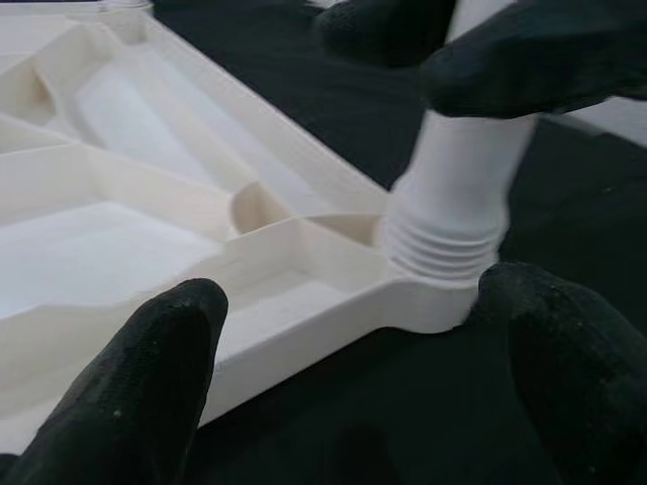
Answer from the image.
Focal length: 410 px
Q1. point (289, 358) vs point (117, 15), which is further away
Tell me briefly.
A1. Of point (289, 358) and point (117, 15), the one farther from the camera is point (117, 15).

Q2. In this photo, does point (293, 181) lie less than 20 in from the point the shot was taken from?
A2. Yes

Q3. Between point (221, 108) and point (372, 270), what's closest to the camera? Tell me briefly.
A3. Between point (221, 108) and point (372, 270), the one that comes first in depth is point (372, 270).

Q4. Depth reading at point (405, 198)? Answer in inches. Tell me briefly.
A4. From the viewpoint of this photo, point (405, 198) is 6 in away.

